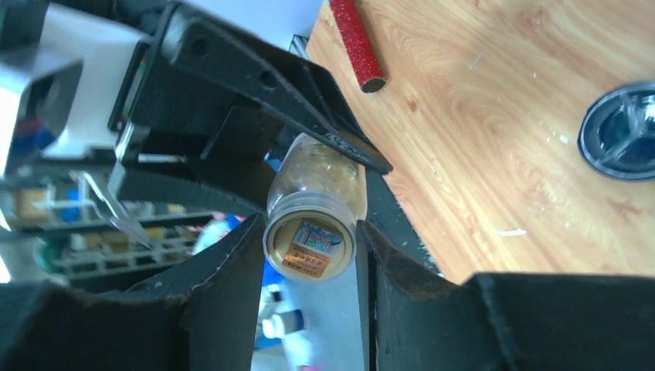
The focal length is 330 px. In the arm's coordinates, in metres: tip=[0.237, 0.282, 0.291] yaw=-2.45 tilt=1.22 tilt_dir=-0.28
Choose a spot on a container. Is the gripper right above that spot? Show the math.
Container: pixel (317, 205)
Where the gripper would land: (577, 203)
Error right in the image ≈ 0.015 m (measured in the arm's xy plane; from this camera angle, the point appears left of the landing spot)
Error up in the image ≈ 0.009 m
Image right, in the arm's axes = (cos(yaw), sin(yaw)) = (cos(-2.45), sin(-2.45)) = (-0.770, -0.638)
Image up, in the arm's axes = (-sin(yaw), cos(yaw)) = (0.638, -0.770)
Move = error right × image right + error up × image up = 0.015 × (-0.770, -0.638) + 0.009 × (0.638, -0.770) = (-0.006, -0.017) m
Goal = tip + move = (0.237, 0.282) + (-0.006, -0.017) = (0.231, 0.265) m
Distance to move = √((-0.006)² + (-0.017)²) = 0.018 m
Lined up (within 0.02 m)? 0.018 < 0.02, so yes
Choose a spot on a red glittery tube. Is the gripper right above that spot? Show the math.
Red glittery tube: pixel (371, 80)
Where the gripper would land: (577, 203)
Error right in the image ≈ -0.251 m
Error up in the image ≈ 0.175 m
Image right, in the arm's axes = (cos(yaw), sin(yaw)) = (cos(-2.45), sin(-2.45)) = (-0.770, -0.638)
Image up, in the arm's axes = (-sin(yaw), cos(yaw)) = (0.638, -0.770)
Move = error right × image right + error up × image up = -0.251 × (-0.770, -0.638) + 0.175 × (0.638, -0.770) = (0.305, 0.025) m
Goal = tip + move = (0.237, 0.282) + (0.305, 0.025) = (0.542, 0.307) m
Distance to move = √(0.305² + 0.025²) = 0.306 m
Lined up (within 0.02 m)? 0.306 ≥ 0.02, so no
